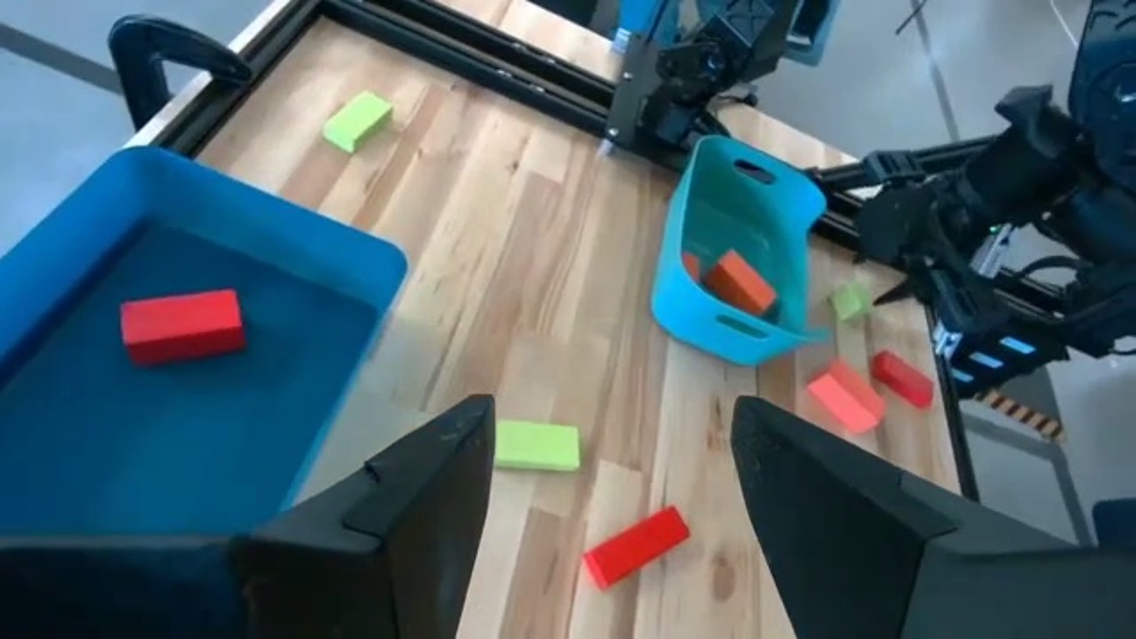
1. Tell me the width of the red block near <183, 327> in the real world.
For the red block near <183, 327>, the width is 4 centimetres.
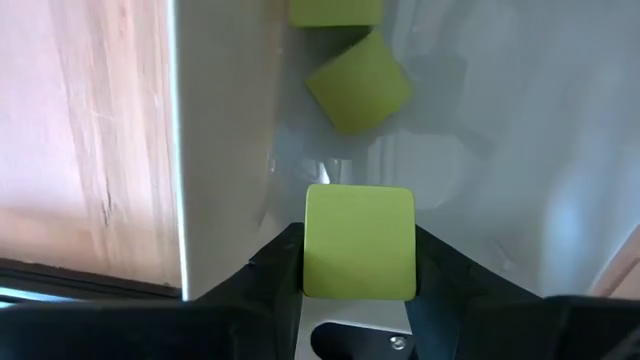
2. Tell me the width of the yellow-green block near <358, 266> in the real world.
For the yellow-green block near <358, 266>, the width is 3 centimetres.
